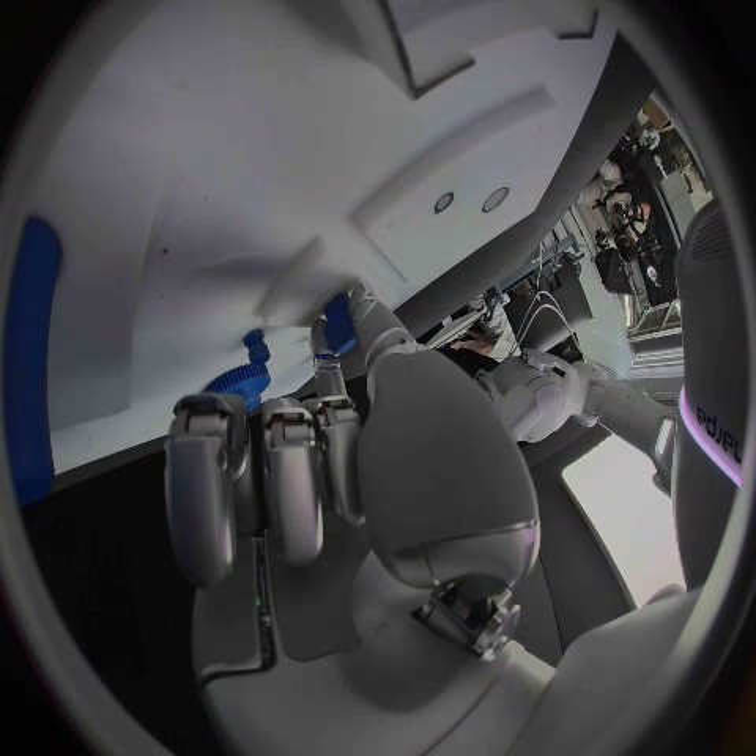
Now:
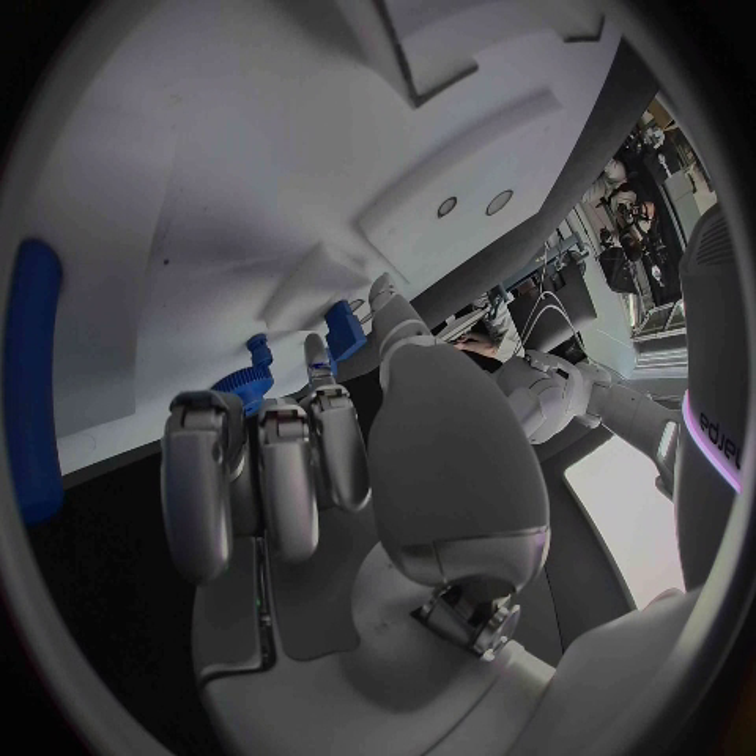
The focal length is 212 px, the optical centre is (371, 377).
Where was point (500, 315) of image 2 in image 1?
[496, 317]
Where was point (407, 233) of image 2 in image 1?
[404, 229]
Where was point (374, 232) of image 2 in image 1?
[372, 226]
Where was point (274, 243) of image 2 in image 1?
[273, 235]
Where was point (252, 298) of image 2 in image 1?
[250, 291]
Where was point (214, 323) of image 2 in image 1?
[212, 317]
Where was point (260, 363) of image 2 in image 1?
[257, 359]
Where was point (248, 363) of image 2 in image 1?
[245, 359]
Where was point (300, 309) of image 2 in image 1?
[297, 304]
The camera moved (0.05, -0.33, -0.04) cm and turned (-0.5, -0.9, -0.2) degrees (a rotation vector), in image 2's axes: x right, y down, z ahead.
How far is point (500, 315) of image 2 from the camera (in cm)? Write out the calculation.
Match in image 1: (496, 317)
Lens distortion: too large to triangulate
Depth ≈ 123.0 cm
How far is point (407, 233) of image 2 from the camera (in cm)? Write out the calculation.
Match in image 1: (404, 229)
Lens distortion: too large to triangulate
Depth ≈ 10.3 cm
